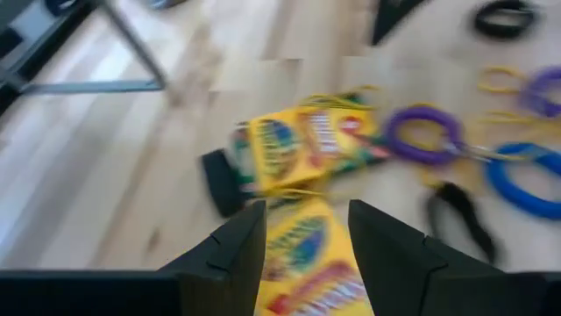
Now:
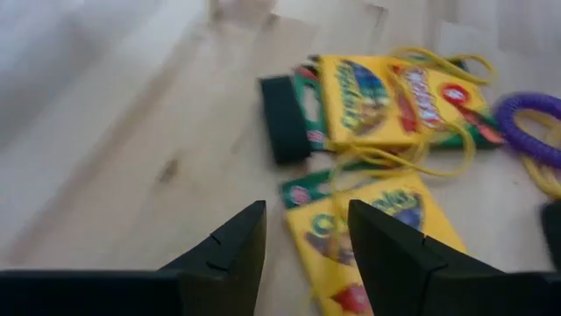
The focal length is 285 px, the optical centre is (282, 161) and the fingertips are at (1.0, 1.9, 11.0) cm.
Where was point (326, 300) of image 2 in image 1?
[260, 310]
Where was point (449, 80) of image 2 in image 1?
[346, 114]
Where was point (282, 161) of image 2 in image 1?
[226, 215]
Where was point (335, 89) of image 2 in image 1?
[258, 146]
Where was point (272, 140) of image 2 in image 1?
[215, 201]
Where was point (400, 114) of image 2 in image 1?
[308, 154]
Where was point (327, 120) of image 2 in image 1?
[256, 173]
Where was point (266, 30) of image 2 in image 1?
[210, 106]
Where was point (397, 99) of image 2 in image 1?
[306, 142]
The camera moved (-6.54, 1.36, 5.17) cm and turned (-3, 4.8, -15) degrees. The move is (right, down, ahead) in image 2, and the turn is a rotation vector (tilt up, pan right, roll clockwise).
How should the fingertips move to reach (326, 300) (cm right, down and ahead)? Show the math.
Match in image 1: (260, 310)
Lens distortion: small
Without the rotation = (260, 310) rotated by (3, -4.8, 15) degrees = (201, 280)
Disparity in x = 201 − 326 = -125 px
Pixels from centre = 201 − 282 = -81 px
Depth = (focal length × move right − pixels from centre × move ahead) ÷ disparity = (285 × (-6.54) − (-81) × 5.17) ÷ (-125) = (-1863.9 − (-418.77)) ÷ (-125) = -1445.13 ÷ (-125) = 11.6 cm
Right of the camera = (x − centre x) × depth ÷ focal length = (326 − 282) × 11.6 ÷ 285 = 1.8 cm
Down from the camera = (y − centre y) × depth ÷ focal length = (300 − 161) × 11.6 ÷ 285 = 5.7 cm
From the fingertips = (right, down, depth) − fingertips = (1.8, 5.7, 11.6) − (1.0, 1.9, 11.0) = (0.8, 3.8, 0.6) cm
Between the fingers? no
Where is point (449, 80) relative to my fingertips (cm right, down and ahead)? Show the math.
Match in image 1: (346, 114)
Lens distortion: small
Without the rotation = (346, 114) rotated by (3, -4.8, 15) degrees = (334, 115)
Disparity in x = 334 − 449 = -115 px
Pixels from centre = 334 − 282 = 52 px
Depth = (focal length × move right − pixels from centre × move ahead) ÷ disparity = (285 × (-6.54) − 52 × 5.17) ÷ (-115) = (-1863.9 − 268.84) ÷ (-115) = -2132.74 ÷ (-115) = 18.5 cm
Right of the camera = (x − centre x) × depth ÷ focal length = (449 − 282) × 18.5 ÷ 285 = 10.8 cm
Down from the camera = (y − centre y) × depth ÷ focal length = (80 − 161) × 18.5 ÷ 285 = -5.3 cm
From the fingertips = (right, down, depth) − fingertips = (10.8, -5.3, 18.5) − (1.0, 1.9, 11.0) = (9.8, -7.2, 7.5) cm
Between the fingers? no
